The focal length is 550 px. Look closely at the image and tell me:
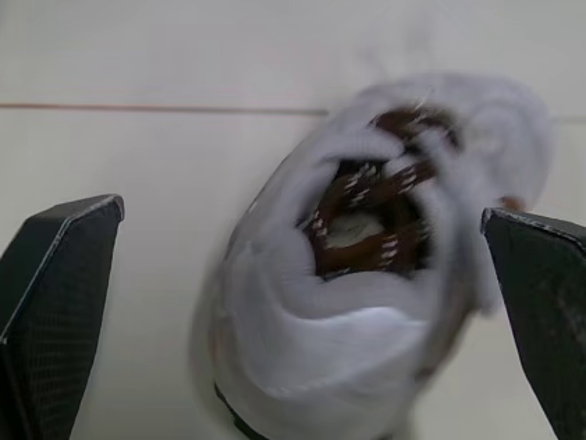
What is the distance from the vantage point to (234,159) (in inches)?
7.19

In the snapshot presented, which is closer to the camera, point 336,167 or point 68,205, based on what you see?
point 68,205

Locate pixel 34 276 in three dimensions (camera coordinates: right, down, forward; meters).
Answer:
(-0.032, 0.007, 0.065)

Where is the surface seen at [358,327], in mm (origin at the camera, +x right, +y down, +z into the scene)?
(11, 19, 99)

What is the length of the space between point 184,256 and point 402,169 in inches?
2.61

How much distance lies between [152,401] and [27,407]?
65 millimetres

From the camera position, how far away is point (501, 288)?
0.332ft

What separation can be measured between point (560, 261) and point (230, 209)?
0.103 meters

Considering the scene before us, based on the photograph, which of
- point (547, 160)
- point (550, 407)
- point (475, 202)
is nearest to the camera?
point (550, 407)

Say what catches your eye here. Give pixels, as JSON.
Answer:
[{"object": "pale worktop", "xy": [139, 43]}]

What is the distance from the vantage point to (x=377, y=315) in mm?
100

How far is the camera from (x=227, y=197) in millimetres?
171

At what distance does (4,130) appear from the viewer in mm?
190

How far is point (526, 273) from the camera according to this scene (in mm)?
91

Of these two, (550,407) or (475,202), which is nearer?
(550,407)

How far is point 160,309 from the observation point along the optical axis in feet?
0.460

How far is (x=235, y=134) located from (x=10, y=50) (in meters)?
0.112

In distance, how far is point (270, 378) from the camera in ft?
0.337
